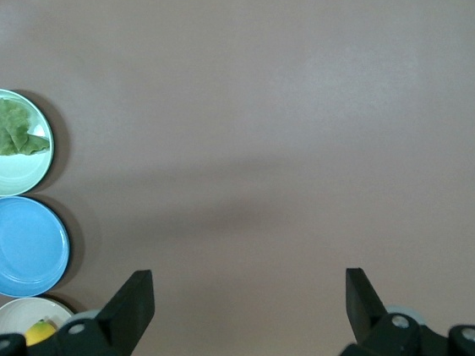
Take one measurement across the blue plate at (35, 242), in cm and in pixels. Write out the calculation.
True size ~ 18.4 cm
Edges: (34, 200), (34, 295)
Size in pixels = 295 - 200 = 95 px
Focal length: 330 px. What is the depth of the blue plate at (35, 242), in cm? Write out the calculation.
Distance from the camera = focal length * true size / size in pixels = 330 * 18.4 / 95 = 63.9 cm
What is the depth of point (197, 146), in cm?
60.0
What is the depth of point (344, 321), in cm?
61.7
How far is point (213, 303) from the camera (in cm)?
62.7
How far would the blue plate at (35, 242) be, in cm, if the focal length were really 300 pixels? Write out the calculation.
Distance from the camera = focal length * true size / size in pixels = 300 * 18.4 / 95 = 58.1 cm
